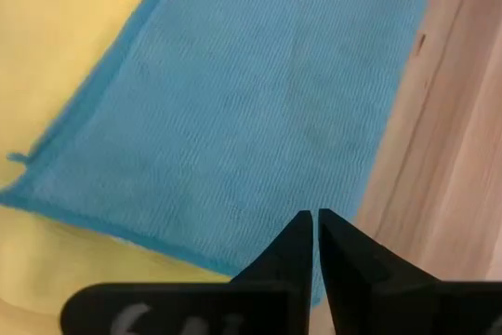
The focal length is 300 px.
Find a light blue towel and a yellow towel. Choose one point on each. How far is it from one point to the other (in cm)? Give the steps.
Light blue towel: pixel (213, 136), depth ≈ 15.5 cm
Yellow towel: pixel (50, 36), depth ≈ 14.5 cm
Difference across the image ≈ 9.1 cm
Depth difference = 15.5 - 14.5 = 1.0 cm
Straight-line distance = sqrt(difference across the image^2 + depth difference^2) = sqrt(9.1^2 + 1.0^2) = 9.2 cm
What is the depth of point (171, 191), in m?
0.14
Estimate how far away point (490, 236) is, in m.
0.19
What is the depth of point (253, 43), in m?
0.17
